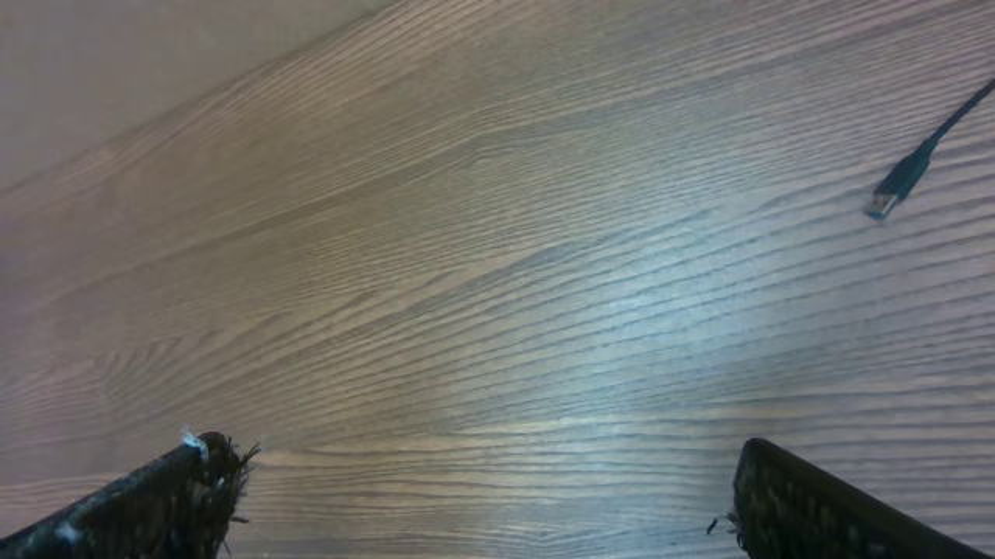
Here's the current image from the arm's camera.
Compute the left/right, up/down and forward/back components of the move to the small plug located at 911,168, in the hand frame. Round it.
Answer:
24 cm right, 1 cm up, 22 cm forward
